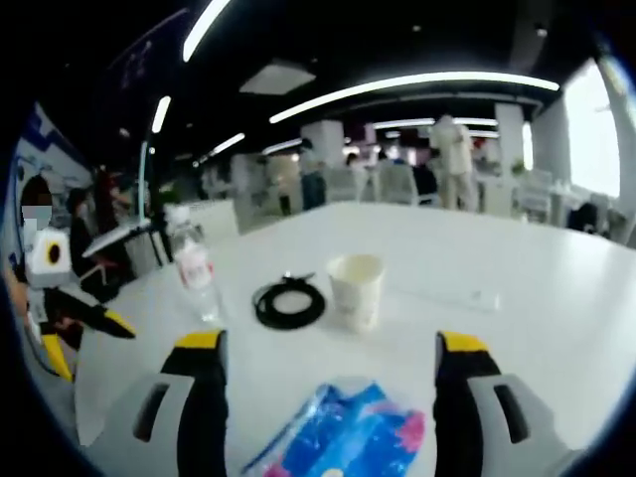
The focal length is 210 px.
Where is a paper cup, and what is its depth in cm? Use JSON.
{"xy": [356, 275], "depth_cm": 26.8}
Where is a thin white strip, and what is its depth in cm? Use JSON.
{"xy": [363, 88], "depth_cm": 325.2}
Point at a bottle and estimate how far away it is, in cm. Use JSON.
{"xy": [193, 262], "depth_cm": 24.8}
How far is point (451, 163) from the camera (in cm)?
194.9
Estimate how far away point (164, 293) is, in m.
0.36
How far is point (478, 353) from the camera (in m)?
0.07
